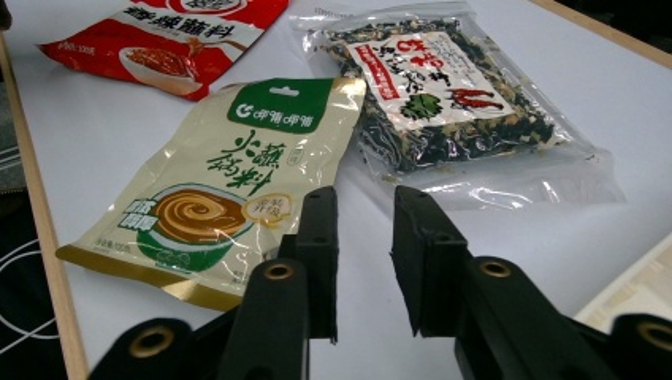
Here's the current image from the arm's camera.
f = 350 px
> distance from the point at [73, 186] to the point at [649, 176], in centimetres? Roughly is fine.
about 40 centimeters
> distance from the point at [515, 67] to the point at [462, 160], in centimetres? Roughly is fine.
about 13 centimeters
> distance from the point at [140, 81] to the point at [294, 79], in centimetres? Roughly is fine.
about 13 centimeters
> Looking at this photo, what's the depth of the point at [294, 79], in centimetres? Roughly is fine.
about 26 centimeters
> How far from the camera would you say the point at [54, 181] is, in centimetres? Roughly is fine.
about 23 centimeters
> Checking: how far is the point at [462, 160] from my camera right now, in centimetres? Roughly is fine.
about 23 centimeters
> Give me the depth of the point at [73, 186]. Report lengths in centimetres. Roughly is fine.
about 23 centimeters
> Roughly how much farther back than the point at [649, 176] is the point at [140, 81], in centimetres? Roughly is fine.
about 4 centimeters
